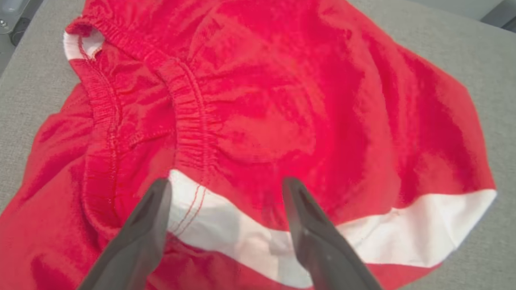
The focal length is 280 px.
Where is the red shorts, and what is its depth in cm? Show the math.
Location: (268, 62)
Opposite edges: (31, 152), (486, 152)
Size in the image = 486 - 31 = 455 px
Physical size ≈ 26.3 cm
Distance from the camera = focal length · physical size / size in the image = 280 · 26.3 / 455 = 16.2 cm
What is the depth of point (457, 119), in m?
0.16
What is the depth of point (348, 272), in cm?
6.5
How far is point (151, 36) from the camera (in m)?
0.17
